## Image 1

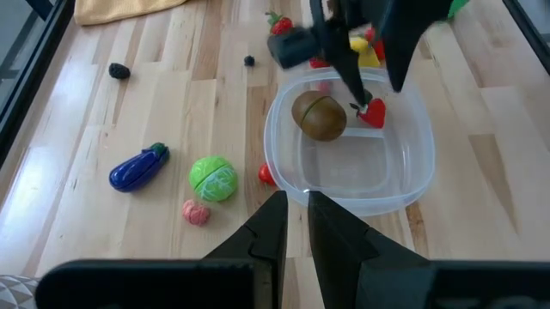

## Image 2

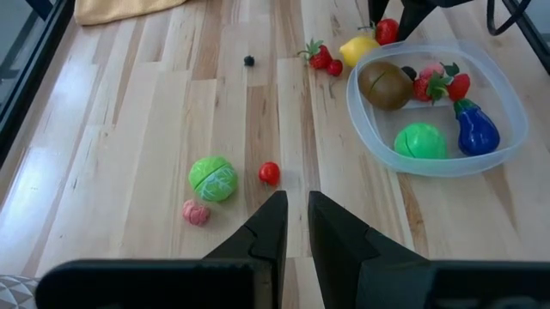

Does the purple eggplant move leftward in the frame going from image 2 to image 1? yes
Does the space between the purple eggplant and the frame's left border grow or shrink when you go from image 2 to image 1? shrink
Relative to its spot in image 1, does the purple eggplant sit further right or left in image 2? right
